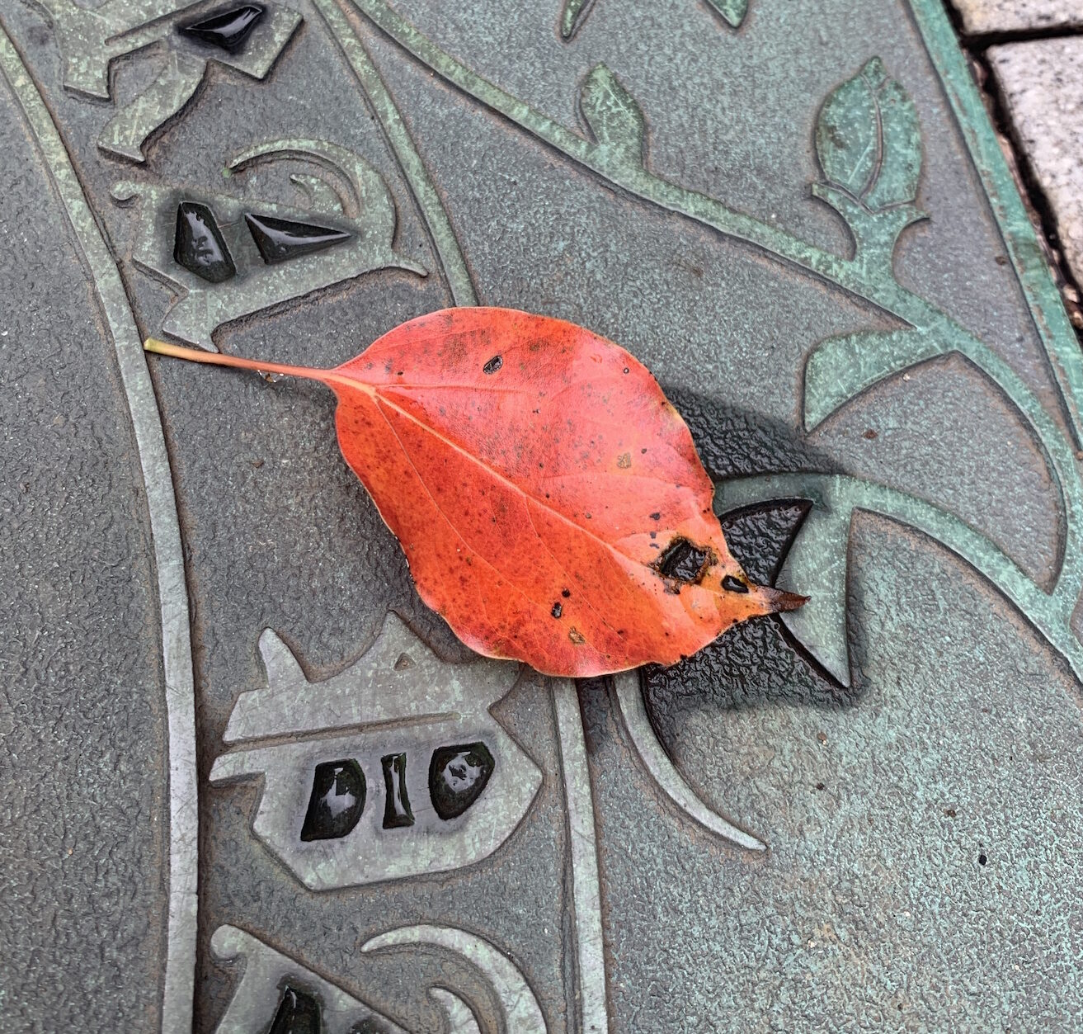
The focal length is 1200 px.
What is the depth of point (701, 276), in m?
0.208
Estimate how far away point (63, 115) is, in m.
0.203
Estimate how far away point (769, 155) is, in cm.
21.5
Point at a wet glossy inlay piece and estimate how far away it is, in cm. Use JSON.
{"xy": [290, 238], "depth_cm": 20.1}
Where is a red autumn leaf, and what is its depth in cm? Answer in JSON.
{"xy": [536, 492], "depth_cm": 17.5}
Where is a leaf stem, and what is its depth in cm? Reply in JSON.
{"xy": [236, 361], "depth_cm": 19.3}
